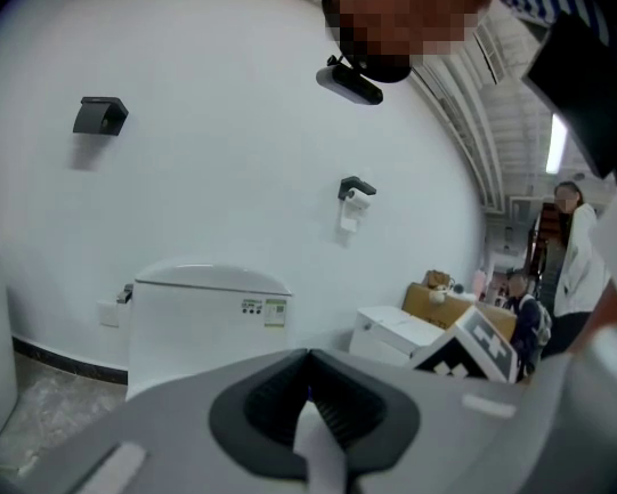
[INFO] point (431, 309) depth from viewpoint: 1073 millimetres
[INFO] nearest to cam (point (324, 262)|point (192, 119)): Point (192, 119)
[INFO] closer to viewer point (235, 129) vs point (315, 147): Point (235, 129)
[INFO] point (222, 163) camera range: 574 millimetres
